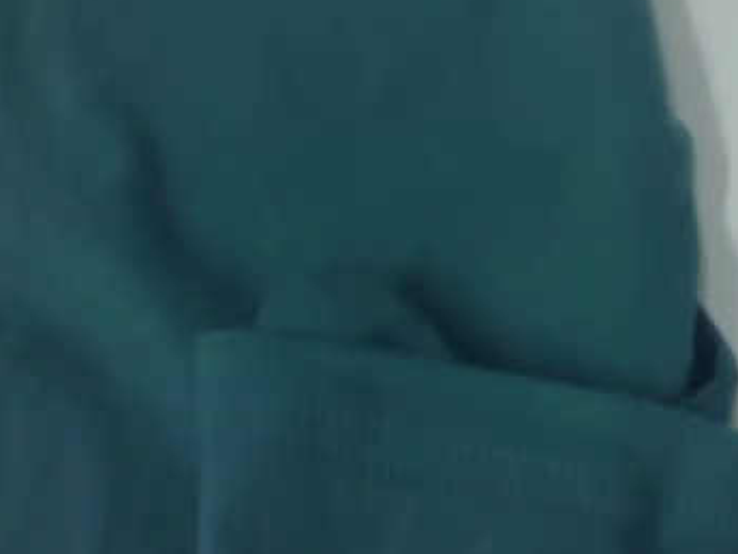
Q: What depth does the camera see the surface at column 73, row 529 at? No need to be exact. Write numbers in words.
A: twenty-five centimetres
Q: What depth does the camera see the surface at column 118, row 116 at? No need to be exact. Write numbers in words.
A: thirty-two centimetres
Q: What depth does the camera see the surface at column 281, row 458 at? No need to be exact. Write numbers in words.
A: twenty-three centimetres
Q: What depth does the camera see the surface at column 574, row 93 at? No need to be exact. Write numbers in words.
A: twenty-seven centimetres
Q: What depth does the camera see the surface at column 26, row 244 at? No need to be exact. Write numbers in words.
A: thirty centimetres
Q: What depth does the camera see the surface at column 157, row 118 at? No need to be exact. Write numbers in words.
A: thirty-one centimetres
